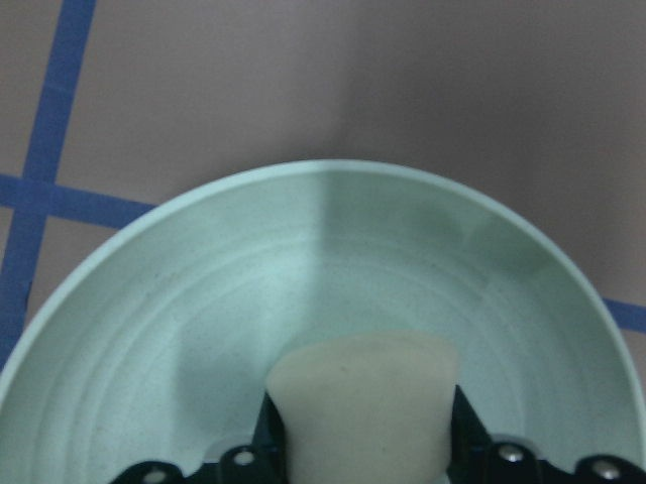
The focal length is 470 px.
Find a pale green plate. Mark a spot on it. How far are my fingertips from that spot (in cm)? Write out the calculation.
Where the fingertips would meet: pixel (361, 411), depth ≈ 16.0 cm
Pale green plate: pixel (144, 360), depth ≈ 14.4 cm
Forward = object depth - fingertip depth = 14.4 - 16.0 = -1.6 cm
Right of the fingertips ≈ -6.8 cm
Down from the fingertips ≈ -2.1 cm
Distance = sqrt(forward^2 + right^2 + down^2) = sqrt((-1.6)^2 + (-6.8)^2 + (-2.1)^2) = 7.3 cm
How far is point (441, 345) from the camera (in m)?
0.153
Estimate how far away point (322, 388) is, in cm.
13.3
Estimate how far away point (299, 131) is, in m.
0.155
